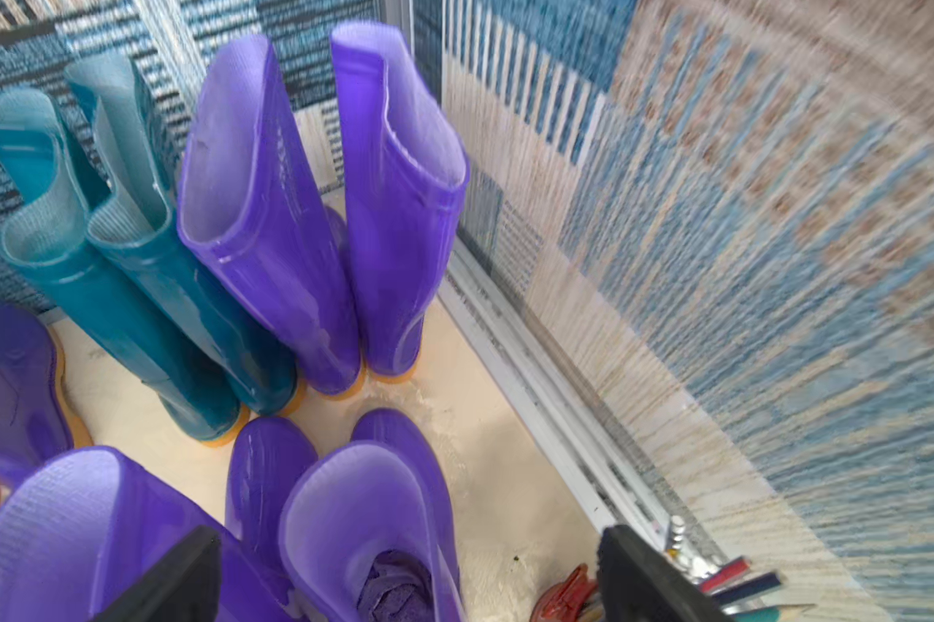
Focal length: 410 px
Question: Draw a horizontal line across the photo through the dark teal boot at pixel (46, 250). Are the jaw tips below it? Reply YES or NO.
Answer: YES

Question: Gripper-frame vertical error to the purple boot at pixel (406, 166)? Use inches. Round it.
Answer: Up 2 inches

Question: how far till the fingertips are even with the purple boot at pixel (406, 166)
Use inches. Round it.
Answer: 7 inches

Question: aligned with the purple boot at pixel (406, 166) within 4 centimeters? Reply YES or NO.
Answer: NO

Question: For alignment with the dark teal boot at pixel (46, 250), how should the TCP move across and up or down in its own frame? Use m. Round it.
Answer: Left 0.18 meters, up 0.03 meters

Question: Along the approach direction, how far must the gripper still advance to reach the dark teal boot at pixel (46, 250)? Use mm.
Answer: 127 millimeters

